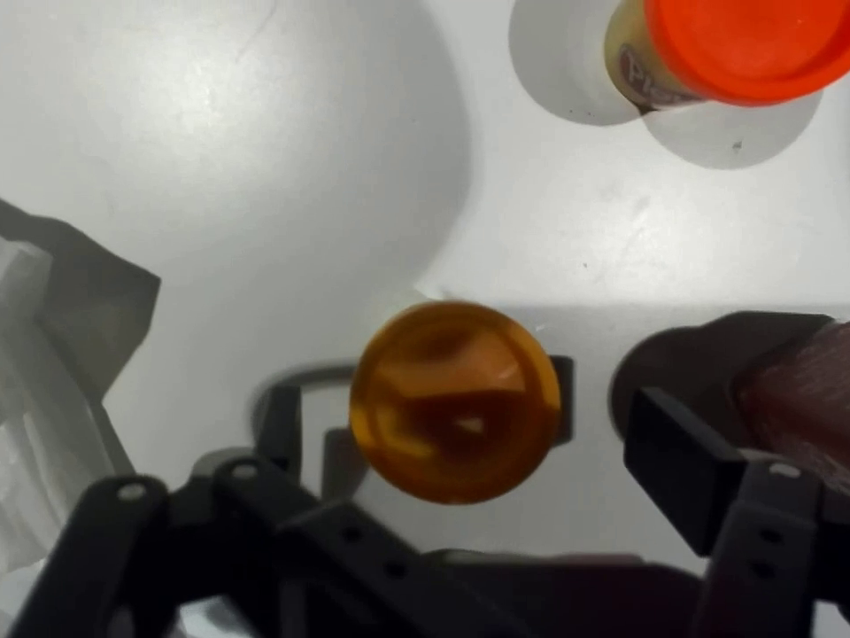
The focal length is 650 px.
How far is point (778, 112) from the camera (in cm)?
19.2
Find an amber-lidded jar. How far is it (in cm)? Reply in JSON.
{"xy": [456, 403], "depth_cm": 16.5}
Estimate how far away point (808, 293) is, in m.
0.200
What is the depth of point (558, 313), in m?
0.206
